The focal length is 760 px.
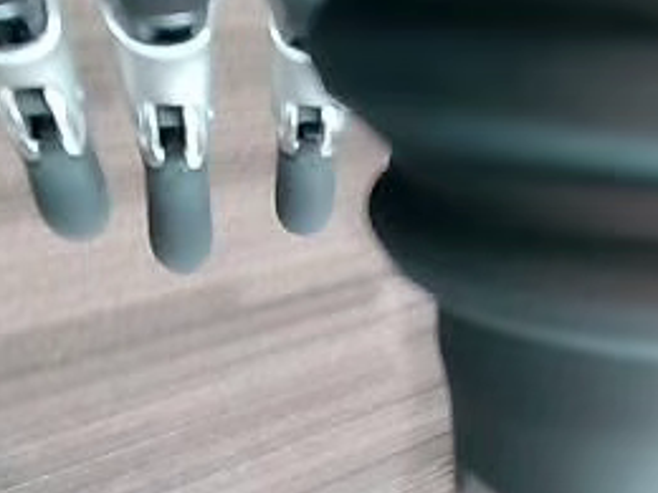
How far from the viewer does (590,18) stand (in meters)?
0.076

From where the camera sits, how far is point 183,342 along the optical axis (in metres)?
0.626

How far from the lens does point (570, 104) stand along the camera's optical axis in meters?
0.078

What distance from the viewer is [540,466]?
0.147 m

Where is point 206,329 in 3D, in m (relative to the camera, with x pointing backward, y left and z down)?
(-0.638, 0.104, 0.069)

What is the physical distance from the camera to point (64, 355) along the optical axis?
576 millimetres

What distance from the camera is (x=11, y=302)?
0.563m

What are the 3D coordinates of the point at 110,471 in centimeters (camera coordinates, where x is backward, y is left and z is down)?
(-58.1, 17.4, 17.6)

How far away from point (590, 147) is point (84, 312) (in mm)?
555

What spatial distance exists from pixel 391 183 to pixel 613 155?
0.099 feet

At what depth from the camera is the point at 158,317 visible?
617mm

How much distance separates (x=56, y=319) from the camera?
1.894ft

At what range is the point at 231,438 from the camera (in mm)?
637

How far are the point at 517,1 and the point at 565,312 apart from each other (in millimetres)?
41

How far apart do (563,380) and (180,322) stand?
0.519m

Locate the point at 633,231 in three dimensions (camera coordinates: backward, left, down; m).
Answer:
(-0.087, -0.033, -0.001)
